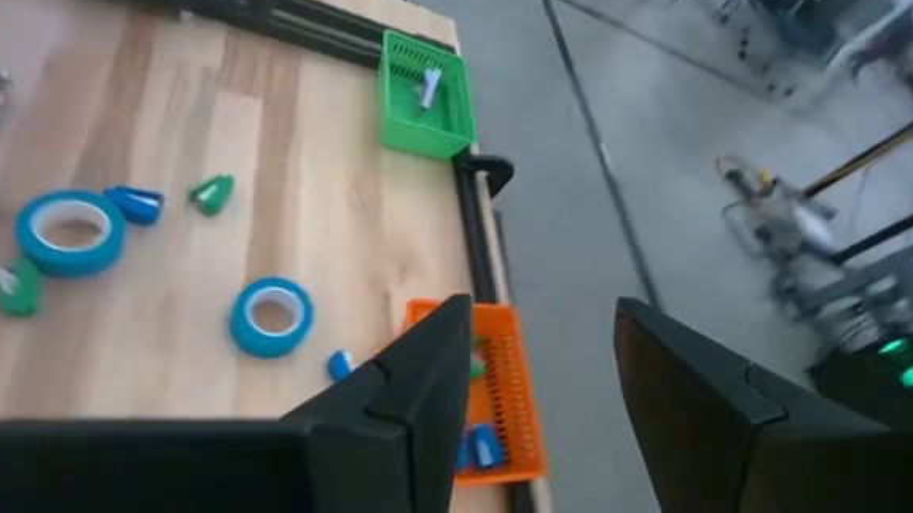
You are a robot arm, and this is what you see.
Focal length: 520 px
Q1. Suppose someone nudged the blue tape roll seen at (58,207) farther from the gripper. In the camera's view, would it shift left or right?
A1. left

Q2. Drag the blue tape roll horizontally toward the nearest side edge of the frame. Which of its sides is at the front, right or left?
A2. left

